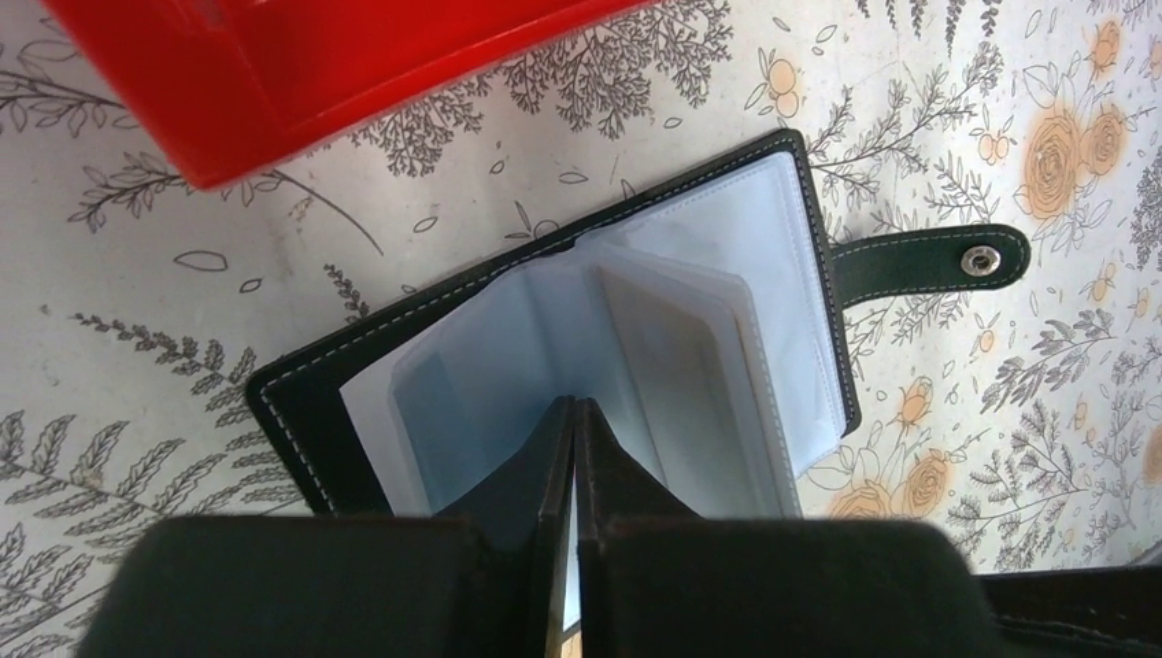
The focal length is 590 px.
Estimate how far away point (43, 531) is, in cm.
10.8
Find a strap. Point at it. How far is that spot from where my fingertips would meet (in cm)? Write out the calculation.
Where the fingertips would meet: pixel (575, 409), depth: about 14.9 cm
Strap: pixel (974, 257), depth: about 16.9 cm
Ahead = object depth - fingertip depth = 16.9 - 14.9 = 2.0 cm
Right of the fingertips: about 11.5 cm
Down from the fingertips: about -4.1 cm
Straight-line distance = sqrt(ahead^2 + right^2 + down^2) = sqrt(2.0^2 + 11.5^2 + (-4.1)^2) = 12.4 cm
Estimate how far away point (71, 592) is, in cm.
11.2
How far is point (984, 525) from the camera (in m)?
0.26
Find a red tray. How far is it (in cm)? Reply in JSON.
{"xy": [244, 76], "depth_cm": 7.7}
